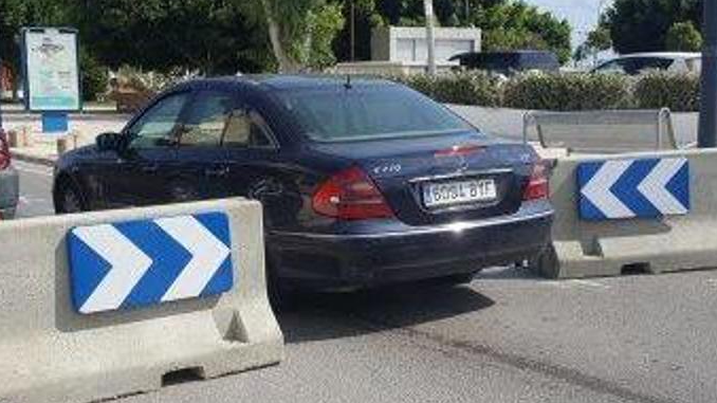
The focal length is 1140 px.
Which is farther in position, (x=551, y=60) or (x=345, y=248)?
(x=551, y=60)

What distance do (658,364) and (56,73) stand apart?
21.8 m

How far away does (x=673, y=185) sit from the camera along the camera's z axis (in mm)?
8412

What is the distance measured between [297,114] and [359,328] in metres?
1.39

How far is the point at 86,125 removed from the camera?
3139 centimetres

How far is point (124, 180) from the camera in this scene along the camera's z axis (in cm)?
838

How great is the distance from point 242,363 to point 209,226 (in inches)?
29.3

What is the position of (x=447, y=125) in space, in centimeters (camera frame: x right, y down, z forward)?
(60, -51, 762)

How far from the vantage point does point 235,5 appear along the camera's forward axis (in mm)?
34930

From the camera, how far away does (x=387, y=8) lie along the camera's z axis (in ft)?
176

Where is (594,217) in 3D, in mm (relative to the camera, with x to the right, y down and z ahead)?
(1725, 116, 8325)

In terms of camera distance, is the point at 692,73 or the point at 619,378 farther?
the point at 692,73

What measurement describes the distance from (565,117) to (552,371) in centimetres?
893

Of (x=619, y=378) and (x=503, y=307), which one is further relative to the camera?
(x=503, y=307)

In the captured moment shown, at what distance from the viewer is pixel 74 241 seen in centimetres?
554

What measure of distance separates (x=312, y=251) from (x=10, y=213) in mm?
2394

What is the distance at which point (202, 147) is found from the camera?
767 cm

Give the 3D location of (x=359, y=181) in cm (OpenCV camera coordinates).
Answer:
(0, -11, 653)

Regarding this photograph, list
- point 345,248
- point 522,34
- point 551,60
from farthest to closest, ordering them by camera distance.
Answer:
1. point 522,34
2. point 551,60
3. point 345,248

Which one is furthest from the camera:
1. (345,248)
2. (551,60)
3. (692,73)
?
(551,60)

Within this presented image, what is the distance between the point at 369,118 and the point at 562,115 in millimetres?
7584

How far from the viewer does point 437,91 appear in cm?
2826

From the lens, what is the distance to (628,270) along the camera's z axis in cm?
849
